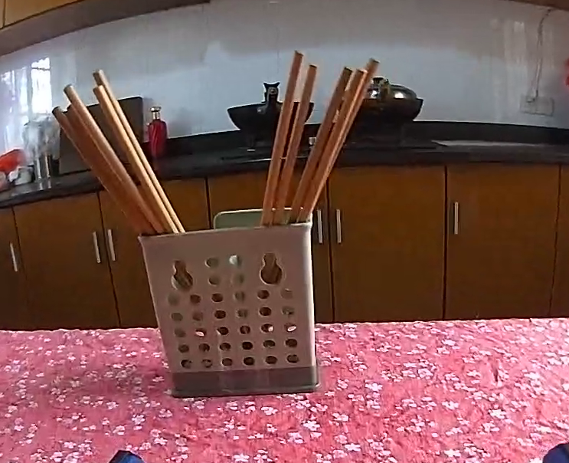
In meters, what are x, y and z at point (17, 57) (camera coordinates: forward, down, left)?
(2.028, -0.935, 1.369)

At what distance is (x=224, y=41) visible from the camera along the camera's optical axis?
1961 mm

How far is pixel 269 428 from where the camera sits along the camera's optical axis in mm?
331

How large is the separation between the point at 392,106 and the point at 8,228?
1.460m

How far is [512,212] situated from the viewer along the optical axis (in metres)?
1.461

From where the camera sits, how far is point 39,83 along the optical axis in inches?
80.48

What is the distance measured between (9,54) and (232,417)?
243.7 centimetres

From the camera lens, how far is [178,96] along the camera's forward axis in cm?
201.6

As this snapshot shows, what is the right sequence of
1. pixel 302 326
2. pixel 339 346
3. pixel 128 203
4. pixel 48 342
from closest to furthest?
pixel 128 203
pixel 302 326
pixel 339 346
pixel 48 342

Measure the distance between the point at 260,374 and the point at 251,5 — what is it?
191.1cm

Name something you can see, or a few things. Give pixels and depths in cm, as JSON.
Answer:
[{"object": "perforated beige plastic holder", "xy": [238, 317], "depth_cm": 37.0}]

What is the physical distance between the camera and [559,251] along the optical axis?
1.473 meters

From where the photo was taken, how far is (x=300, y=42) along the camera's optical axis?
1.942 metres

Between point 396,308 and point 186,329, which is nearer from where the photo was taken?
point 186,329

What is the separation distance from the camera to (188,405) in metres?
0.374

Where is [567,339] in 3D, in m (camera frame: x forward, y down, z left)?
(0.428, 0.106, -0.299)

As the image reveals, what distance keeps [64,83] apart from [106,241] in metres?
1.001
